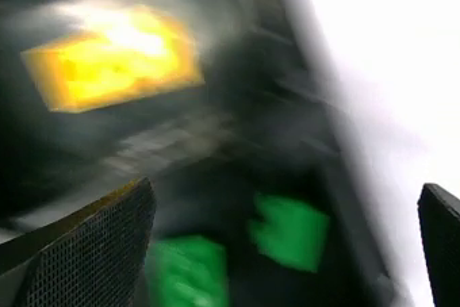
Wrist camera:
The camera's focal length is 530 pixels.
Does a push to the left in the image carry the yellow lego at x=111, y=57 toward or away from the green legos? away from
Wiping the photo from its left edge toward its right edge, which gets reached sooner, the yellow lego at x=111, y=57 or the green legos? the yellow lego
